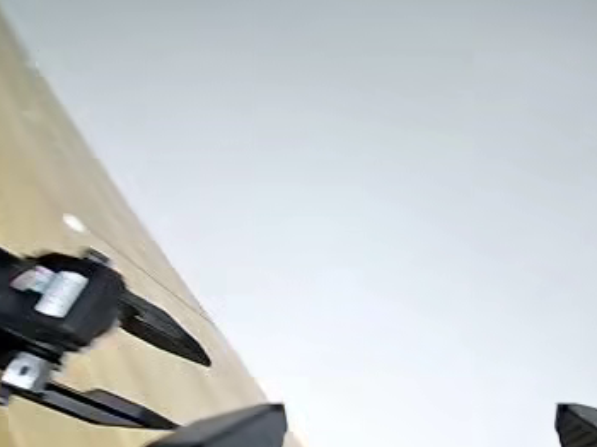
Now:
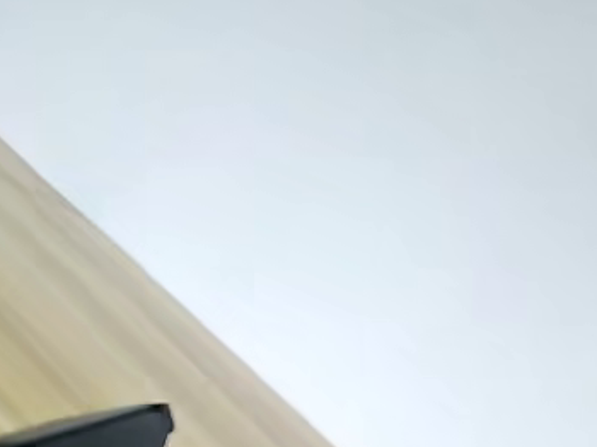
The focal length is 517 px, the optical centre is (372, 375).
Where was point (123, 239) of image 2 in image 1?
[257, 375]
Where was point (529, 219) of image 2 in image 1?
hidden
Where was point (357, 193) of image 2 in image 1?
[442, 375]
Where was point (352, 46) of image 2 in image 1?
[458, 272]
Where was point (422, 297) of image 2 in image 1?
out of view
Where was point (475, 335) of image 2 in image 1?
out of view
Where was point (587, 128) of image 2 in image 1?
out of view
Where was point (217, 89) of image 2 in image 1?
[353, 283]
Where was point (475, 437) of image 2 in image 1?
out of view
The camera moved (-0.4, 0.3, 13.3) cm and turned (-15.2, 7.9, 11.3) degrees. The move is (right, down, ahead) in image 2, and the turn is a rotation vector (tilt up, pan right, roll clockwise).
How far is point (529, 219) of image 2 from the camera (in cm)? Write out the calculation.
In image 1: hidden, so can't triangulate
Depth by eye ≈ 55.8 cm
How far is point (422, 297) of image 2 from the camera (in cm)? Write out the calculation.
In image 1: out of view, so can't triangulate
Depth by eye ≈ 59.1 cm
